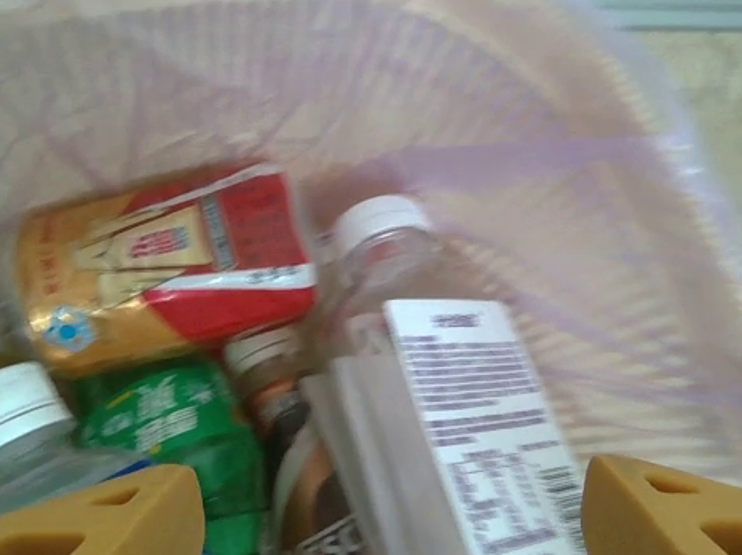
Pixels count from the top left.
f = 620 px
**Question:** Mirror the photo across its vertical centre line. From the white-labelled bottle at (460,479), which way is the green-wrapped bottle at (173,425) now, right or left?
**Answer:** Right.

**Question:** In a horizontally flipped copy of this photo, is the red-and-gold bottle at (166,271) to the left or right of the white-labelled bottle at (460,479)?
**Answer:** Right.

